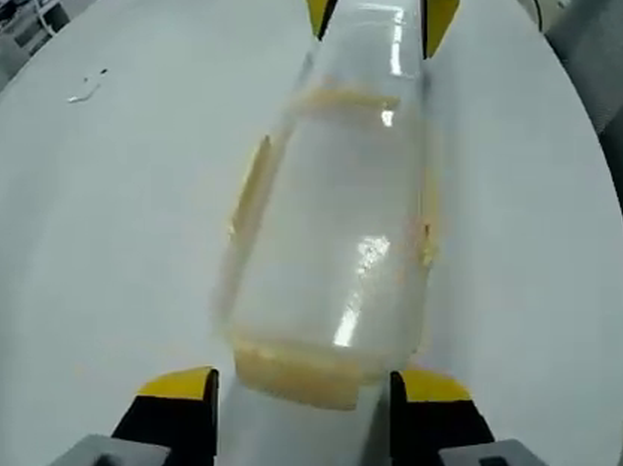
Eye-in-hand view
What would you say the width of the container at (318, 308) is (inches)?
roughly 4.8 in

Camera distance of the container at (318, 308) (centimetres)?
roughly 16.1 cm

